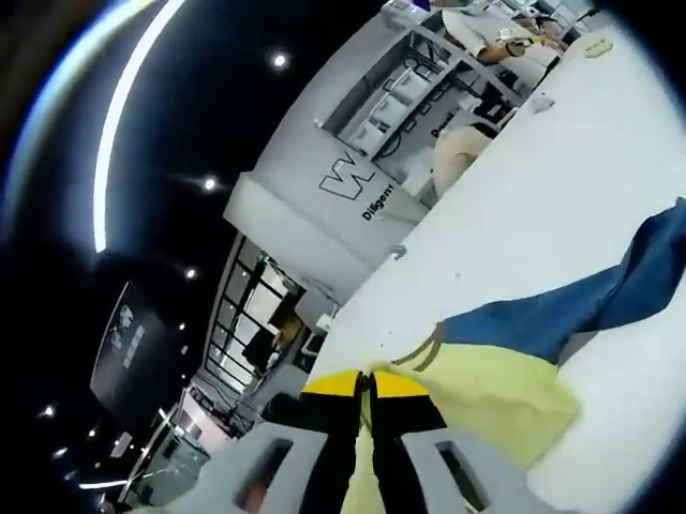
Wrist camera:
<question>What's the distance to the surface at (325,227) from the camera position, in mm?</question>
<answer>2641 mm</answer>
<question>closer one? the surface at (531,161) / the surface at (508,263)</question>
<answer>the surface at (508,263)</answer>
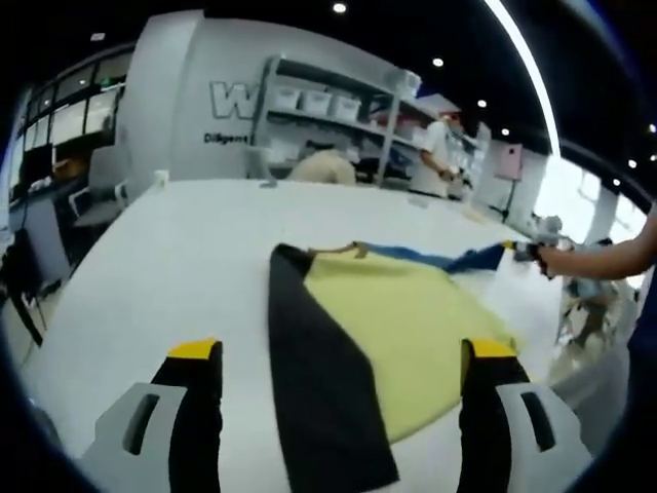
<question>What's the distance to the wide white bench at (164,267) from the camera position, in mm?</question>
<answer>293 mm</answer>
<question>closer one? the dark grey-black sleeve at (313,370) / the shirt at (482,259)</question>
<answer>the dark grey-black sleeve</answer>
